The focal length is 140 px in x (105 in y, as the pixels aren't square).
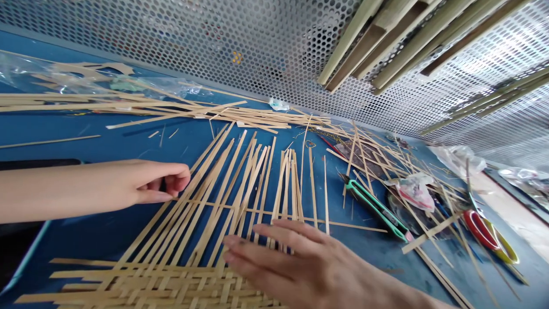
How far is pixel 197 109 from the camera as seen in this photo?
278 mm

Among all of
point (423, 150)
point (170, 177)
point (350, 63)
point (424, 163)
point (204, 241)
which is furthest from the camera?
point (423, 150)

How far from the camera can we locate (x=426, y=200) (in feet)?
0.939

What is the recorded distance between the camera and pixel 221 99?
34.9cm

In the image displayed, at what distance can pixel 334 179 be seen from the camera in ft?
0.891

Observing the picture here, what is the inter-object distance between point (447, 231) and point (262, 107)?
541 mm

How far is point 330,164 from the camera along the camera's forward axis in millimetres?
301

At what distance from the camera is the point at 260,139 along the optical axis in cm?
28.8

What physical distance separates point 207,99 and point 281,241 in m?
0.383

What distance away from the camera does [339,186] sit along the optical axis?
0.265 metres

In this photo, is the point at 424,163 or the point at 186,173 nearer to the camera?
the point at 186,173

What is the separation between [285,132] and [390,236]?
1.013 feet

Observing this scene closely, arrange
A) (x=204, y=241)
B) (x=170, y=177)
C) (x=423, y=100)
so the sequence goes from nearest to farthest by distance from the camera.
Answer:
1. (x=204, y=241)
2. (x=170, y=177)
3. (x=423, y=100)

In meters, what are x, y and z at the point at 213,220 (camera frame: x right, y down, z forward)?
(-0.072, 0.105, 0.170)

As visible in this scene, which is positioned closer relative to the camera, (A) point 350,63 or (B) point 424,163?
(A) point 350,63

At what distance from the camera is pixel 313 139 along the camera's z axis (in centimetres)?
34.3

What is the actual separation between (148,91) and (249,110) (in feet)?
0.652

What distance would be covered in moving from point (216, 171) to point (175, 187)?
53 millimetres

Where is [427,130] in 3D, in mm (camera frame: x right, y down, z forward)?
(556, -117, 479)

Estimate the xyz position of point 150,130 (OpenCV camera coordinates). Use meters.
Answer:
(-0.203, -0.053, 0.235)

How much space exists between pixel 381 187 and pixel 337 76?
35.0cm

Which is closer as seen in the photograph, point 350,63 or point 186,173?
point 186,173

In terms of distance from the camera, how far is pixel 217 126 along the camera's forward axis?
10.93 inches
